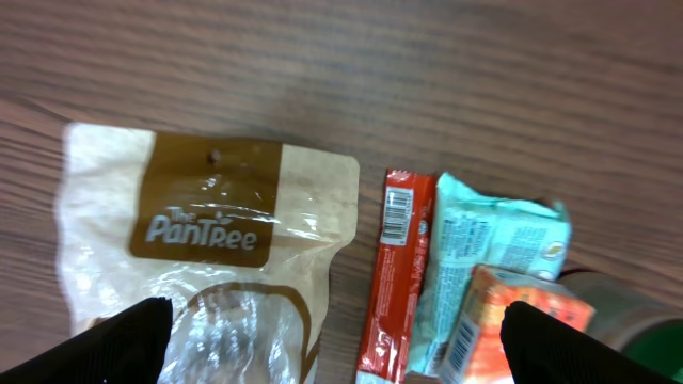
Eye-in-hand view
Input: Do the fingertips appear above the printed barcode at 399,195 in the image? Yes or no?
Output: No.
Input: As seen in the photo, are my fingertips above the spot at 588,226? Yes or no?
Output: No.
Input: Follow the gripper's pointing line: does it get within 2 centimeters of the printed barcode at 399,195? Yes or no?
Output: no
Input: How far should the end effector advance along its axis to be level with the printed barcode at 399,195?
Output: Roughly 4.1 inches.
